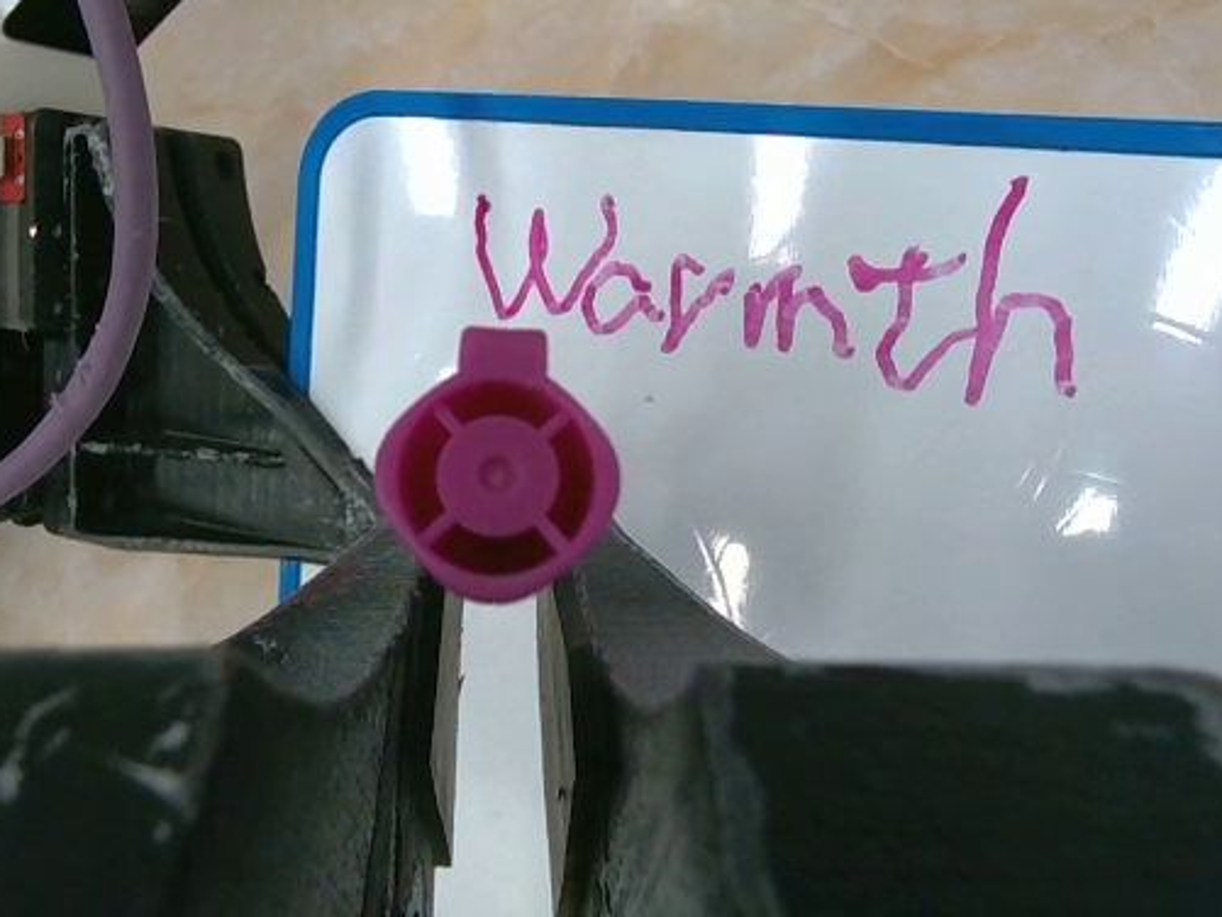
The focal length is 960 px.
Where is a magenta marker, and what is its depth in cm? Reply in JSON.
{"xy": [496, 476], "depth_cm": 7.4}
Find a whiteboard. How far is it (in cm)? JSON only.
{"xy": [947, 386], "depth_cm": 17.1}
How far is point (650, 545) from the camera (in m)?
0.199
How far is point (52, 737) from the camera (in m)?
0.032
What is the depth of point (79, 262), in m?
0.217
